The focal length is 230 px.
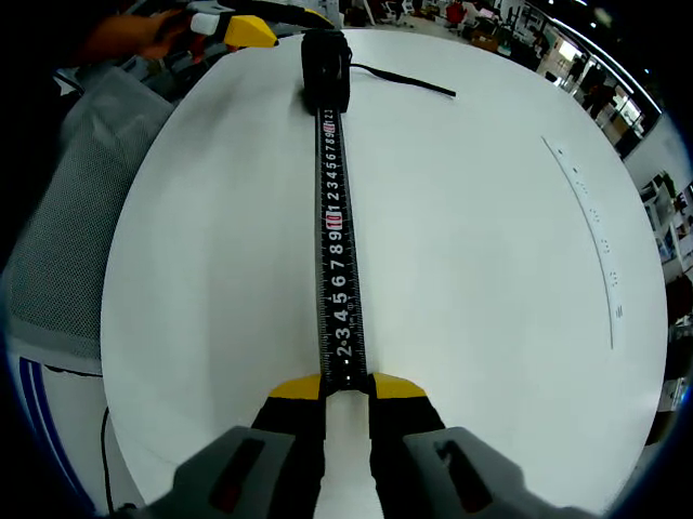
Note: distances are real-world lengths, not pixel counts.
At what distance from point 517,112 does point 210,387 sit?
46.7cm

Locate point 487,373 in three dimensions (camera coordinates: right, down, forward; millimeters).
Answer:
(90, 70, 119)

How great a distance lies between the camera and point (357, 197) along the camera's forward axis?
157mm

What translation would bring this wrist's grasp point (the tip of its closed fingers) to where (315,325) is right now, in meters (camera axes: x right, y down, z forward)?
(-0.024, -0.027, 0.006)

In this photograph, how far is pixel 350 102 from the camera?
0.197 meters

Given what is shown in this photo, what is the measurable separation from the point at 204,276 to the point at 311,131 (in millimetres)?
154

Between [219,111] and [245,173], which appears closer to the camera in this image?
[245,173]

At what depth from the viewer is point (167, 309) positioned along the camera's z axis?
0.439ft

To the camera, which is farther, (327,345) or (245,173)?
(245,173)

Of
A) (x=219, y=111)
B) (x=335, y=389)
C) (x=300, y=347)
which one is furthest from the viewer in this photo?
(x=219, y=111)

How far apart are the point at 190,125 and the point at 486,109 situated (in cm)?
38.8

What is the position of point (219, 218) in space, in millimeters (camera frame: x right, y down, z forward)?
(-102, -38, 156)

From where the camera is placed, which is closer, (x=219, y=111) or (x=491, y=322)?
(x=491, y=322)

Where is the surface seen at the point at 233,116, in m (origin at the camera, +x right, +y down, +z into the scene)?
(-0.137, -0.178, 0.200)

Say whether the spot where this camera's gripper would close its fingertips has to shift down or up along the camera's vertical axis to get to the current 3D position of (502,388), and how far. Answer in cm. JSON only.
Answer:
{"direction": "down", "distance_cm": 2.2}

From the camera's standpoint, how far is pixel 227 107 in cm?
20.9

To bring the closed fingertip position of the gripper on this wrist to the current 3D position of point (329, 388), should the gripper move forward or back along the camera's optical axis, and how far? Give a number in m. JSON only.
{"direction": "back", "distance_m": 0.022}

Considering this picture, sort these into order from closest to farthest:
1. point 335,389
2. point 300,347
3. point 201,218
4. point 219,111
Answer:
point 335,389 < point 300,347 < point 201,218 < point 219,111

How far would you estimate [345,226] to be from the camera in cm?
14.0

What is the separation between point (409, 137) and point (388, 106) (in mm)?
56

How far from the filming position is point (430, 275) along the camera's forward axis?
0.140 meters

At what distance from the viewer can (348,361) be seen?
0.362ft

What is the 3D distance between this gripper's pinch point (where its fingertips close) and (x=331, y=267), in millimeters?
63

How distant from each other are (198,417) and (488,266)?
0.235 m

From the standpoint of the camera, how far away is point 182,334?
12.9 cm

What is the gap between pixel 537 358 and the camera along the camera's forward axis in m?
0.118

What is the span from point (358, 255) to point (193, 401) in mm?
160
